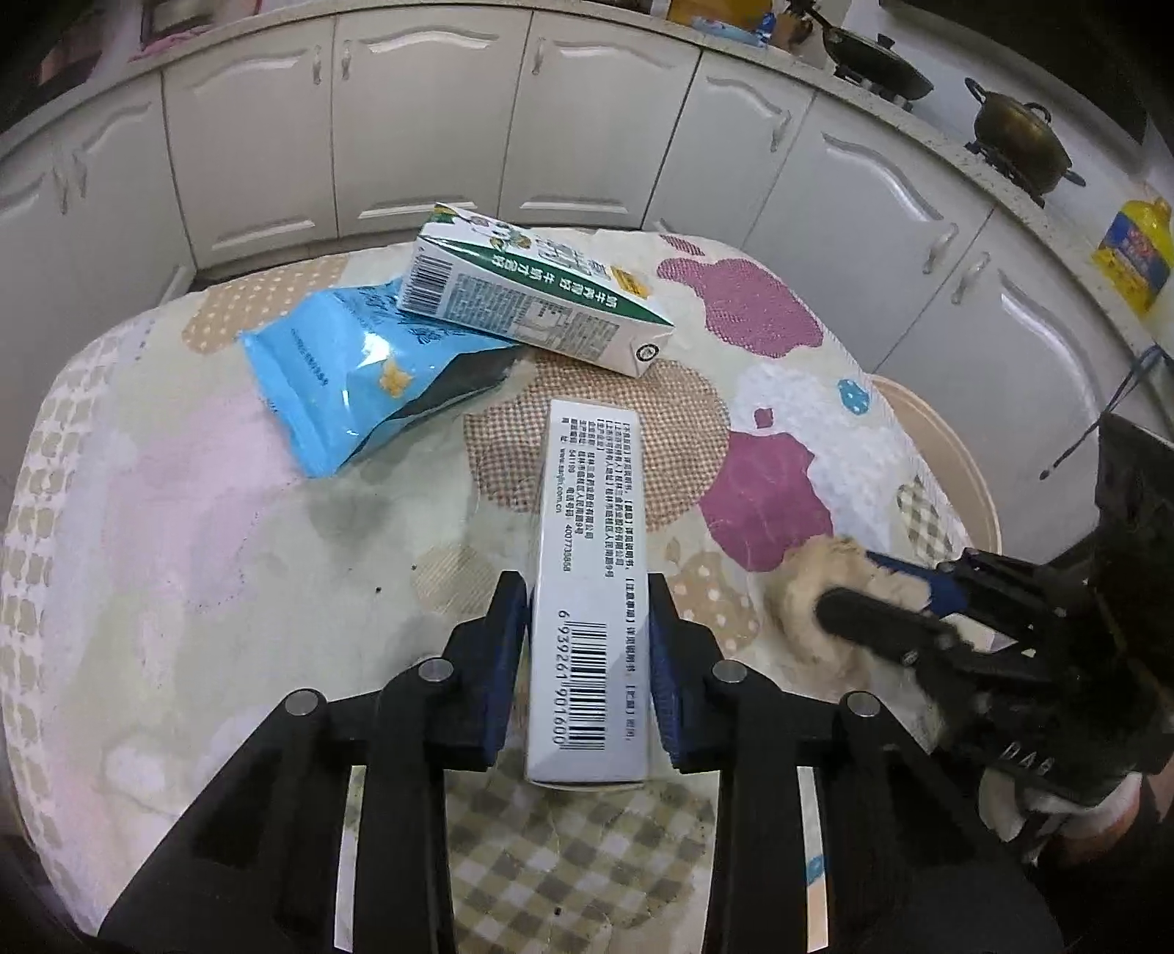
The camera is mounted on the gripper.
The breadth of the slim box at (x=588, y=627) is about 2.7 centimetres.
Comparing the slim box at (x=588, y=627) and the blue packet, the smaller distance from the camera belongs to the slim box.
The direct distance between the blue packet at (x=348, y=369) and the slim box at (x=588, y=627) works out to 11.3 centimetres.
